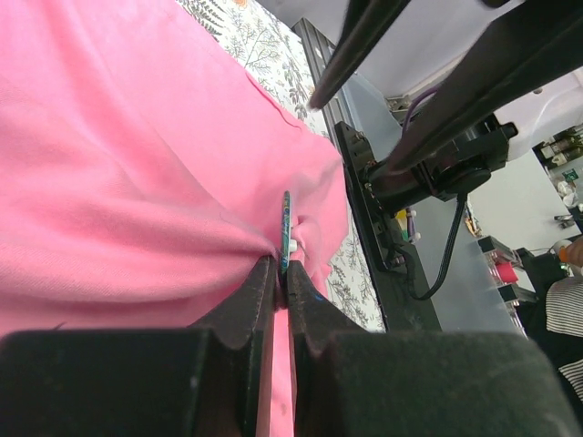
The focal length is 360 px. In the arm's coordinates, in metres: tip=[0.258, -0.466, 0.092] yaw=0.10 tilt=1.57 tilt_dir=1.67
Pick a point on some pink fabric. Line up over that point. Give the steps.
Pink fabric: pixel (150, 161)
Where the gripper would land: (198, 312)
Gap right in the image ≈ -0.052 m
Gap up in the image ≈ 0.064 m
Image right, in the arm's axes = (cos(yaw), sin(yaw)) = (cos(0.10), sin(0.10)) = (0.995, 0.100)
Image up, in the arm's axes = (-sin(yaw), cos(yaw)) = (-0.100, 0.995)
Move = gap right × image right + gap up × image up = -0.052 × (0.995, 0.100) + 0.064 × (-0.100, 0.995) = (-0.058, 0.058) m
Target = tip + move = (0.258, -0.466) + (-0.058, 0.058) = (0.200, -0.408) m
Distance to move = √((-0.058)² + 0.058²) = 0.082 m
Lined up to begin with (within 0.02 m)? 0.082 ≥ 0.02, so no
